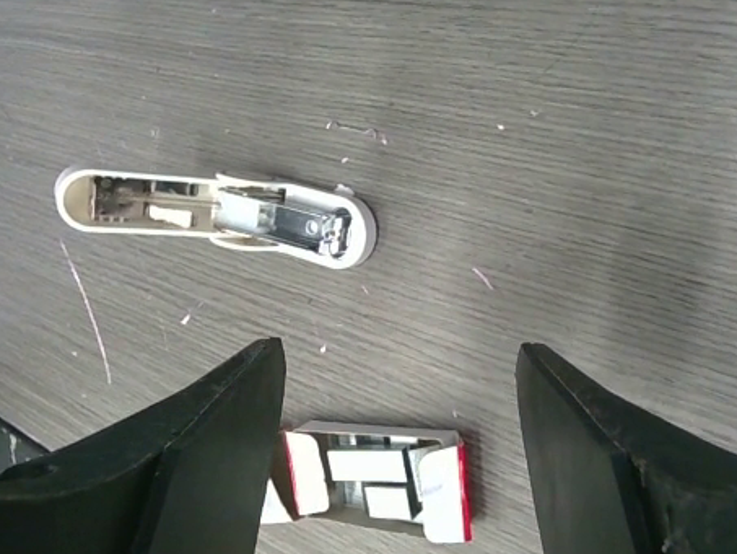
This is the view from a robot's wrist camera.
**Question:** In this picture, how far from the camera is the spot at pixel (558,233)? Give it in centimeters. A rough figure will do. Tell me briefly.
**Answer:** Estimated at 20cm.

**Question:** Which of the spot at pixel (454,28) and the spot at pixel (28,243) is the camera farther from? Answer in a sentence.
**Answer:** I'd go with the spot at pixel (28,243).

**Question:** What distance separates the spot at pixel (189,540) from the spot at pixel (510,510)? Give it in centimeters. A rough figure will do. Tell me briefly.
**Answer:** Best guess: 16cm.

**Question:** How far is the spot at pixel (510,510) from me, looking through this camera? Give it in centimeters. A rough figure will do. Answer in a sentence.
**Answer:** The spot at pixel (510,510) sits about 22cm away.

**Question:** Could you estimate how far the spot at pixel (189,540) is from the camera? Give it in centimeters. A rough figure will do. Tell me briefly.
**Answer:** Around 9cm.

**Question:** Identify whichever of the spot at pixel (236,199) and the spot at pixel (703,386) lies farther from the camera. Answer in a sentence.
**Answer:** It's the spot at pixel (236,199).

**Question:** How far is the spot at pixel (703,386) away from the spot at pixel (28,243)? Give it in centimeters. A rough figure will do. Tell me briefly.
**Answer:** ~34cm

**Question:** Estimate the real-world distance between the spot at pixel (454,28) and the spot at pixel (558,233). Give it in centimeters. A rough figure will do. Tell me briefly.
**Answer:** Roughly 8cm in a straight line.

